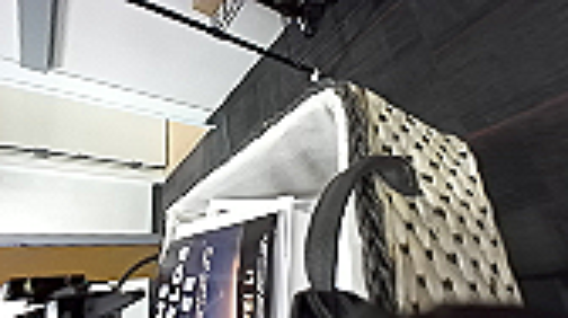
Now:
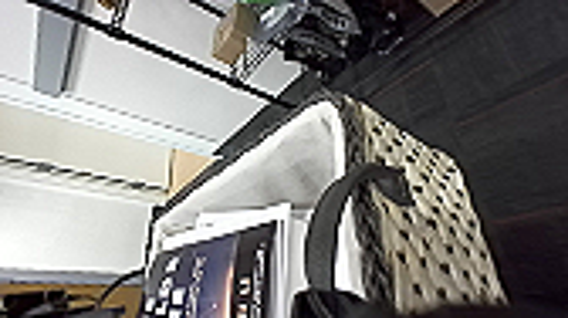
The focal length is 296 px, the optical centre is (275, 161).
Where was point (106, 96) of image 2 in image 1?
[95, 69]
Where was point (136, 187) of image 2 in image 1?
[134, 167]
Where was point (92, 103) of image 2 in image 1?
[79, 76]
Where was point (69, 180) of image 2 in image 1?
[66, 164]
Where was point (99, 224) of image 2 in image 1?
[102, 205]
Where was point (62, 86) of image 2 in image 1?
[49, 59]
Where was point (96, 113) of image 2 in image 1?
[85, 87]
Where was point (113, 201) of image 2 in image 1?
[112, 182]
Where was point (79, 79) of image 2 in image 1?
[65, 48]
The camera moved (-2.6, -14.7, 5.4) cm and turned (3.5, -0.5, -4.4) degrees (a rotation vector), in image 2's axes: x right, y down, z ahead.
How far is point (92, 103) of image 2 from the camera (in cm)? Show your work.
Match in image 1: (79, 76)
Lens distortion: small
Without the rotation = (79, 76) rotated by (-3.5, 0.5, 4.4) degrees = (92, 81)
Shift in y = 81 − 103 = -22 px
Pixels from centre = 81 − 161 = -80 px
Depth = (focal length × move down − pixels from centre × move ahead) / shift = (296 × (-14.7) − (-80) × 5.4) / (-22) = (-4351.2 − (-432)) / (-22) = -3919.2 / (-22) = 178.1 cm
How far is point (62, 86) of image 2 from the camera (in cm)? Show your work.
Match in image 1: (49, 59)
Lens distortion: small
Without the rotation = (49, 59) rotated by (-3.5, 0.5, 4.4) degrees = (65, 63)
Shift in y = 63 − 86 = -23 px
Pixels from centre = 63 − 161 = -98 px
Depth = (focal length × move down − pixels from centre × move ahead) / shift = (296 × (-14.7) − (-98) × 5.4) / (-23) = (-4351.2 − (-529.2)) / (-23) = -3822 / (-23) = 166.2 cm
